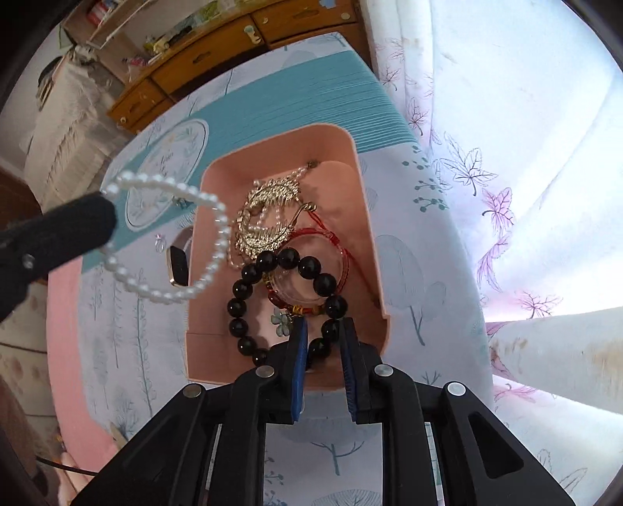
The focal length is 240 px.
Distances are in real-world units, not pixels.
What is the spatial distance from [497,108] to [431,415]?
0.286 meters

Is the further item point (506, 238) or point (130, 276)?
point (130, 276)

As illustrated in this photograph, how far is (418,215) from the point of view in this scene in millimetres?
166

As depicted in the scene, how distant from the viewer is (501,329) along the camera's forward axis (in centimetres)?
17.2

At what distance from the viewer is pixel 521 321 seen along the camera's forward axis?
15.0 centimetres

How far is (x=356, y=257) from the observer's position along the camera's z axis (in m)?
0.169

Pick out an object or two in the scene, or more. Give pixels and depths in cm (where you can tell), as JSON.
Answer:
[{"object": "white pearl bracelet", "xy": [171, 241]}, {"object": "pink plastic tray", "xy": [366, 218]}, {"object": "gold comb", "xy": [265, 222], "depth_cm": 19.9}, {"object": "black round-bead bracelet", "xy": [284, 304]}]

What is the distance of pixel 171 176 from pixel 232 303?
242 millimetres

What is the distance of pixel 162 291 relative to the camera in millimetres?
221

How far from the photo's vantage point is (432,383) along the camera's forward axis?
0.136 m

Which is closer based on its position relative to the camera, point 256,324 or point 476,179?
point 256,324

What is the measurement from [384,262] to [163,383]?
25.6 centimetres

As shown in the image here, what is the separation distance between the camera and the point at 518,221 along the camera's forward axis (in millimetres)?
170

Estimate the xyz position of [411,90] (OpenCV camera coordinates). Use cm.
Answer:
(19.0, -37.3, 37.3)

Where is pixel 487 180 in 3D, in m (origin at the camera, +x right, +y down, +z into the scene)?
(0.240, -0.126, 0.267)

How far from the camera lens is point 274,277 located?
0.175 meters

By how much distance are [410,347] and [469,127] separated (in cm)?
27.7

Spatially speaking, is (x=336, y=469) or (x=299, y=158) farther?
(x=299, y=158)
